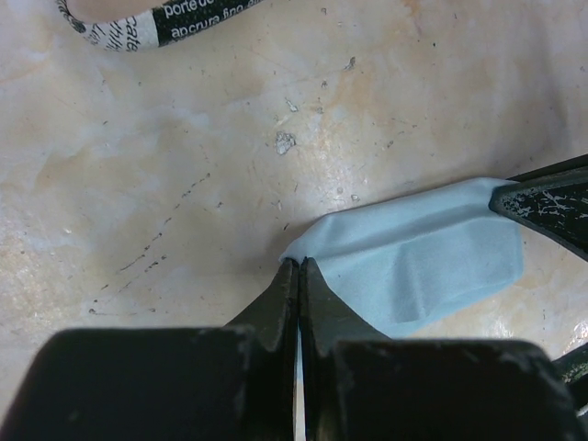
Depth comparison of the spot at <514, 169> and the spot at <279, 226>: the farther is the spot at <514, 169>.
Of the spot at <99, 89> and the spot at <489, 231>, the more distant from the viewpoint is the spot at <489, 231>.
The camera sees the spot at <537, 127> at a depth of 18.1 centimeters.
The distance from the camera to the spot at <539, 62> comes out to 17.5 centimeters.
